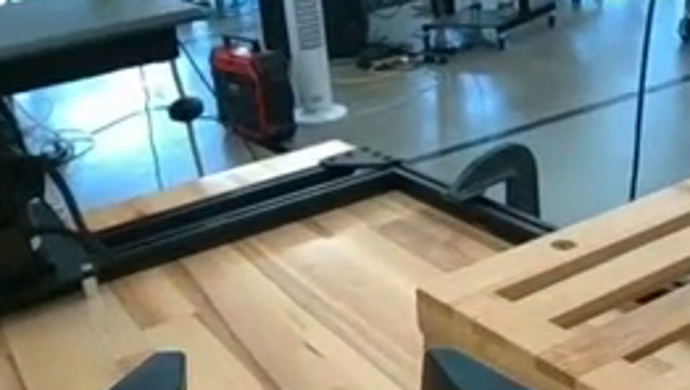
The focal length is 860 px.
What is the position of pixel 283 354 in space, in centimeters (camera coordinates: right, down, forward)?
(-4.4, 10.9, 57.5)

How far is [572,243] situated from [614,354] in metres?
0.072

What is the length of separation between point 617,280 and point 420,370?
11.02 inches

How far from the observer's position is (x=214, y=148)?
12.211 feet

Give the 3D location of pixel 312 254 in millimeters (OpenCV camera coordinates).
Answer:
(-30, 51, 723)

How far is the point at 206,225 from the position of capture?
761mm

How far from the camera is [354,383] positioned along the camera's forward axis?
0.534 meters

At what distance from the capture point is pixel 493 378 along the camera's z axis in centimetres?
9.7

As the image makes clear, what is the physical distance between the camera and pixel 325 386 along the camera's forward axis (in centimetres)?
53.3

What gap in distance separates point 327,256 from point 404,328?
0.448 ft

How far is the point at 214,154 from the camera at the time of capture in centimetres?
368.0

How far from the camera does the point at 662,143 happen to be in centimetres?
307.2

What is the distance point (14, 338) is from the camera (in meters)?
0.630

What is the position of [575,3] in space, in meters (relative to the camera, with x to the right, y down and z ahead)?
(1.340, -1.126, 5.324)

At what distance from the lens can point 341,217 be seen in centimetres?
79.0
